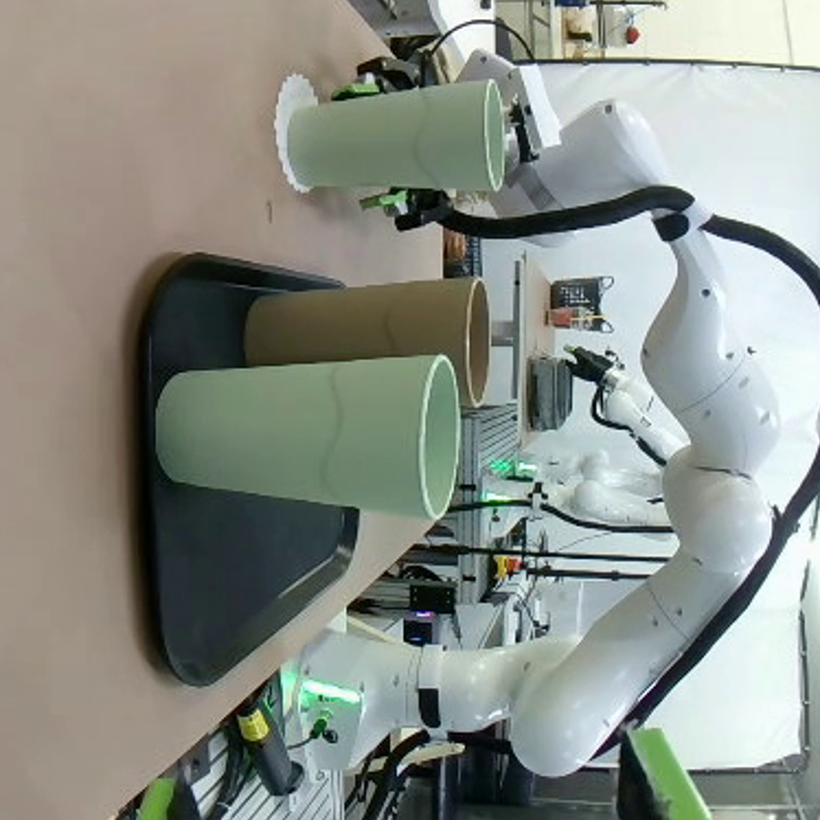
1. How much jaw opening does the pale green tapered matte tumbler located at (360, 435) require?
6.8 cm.
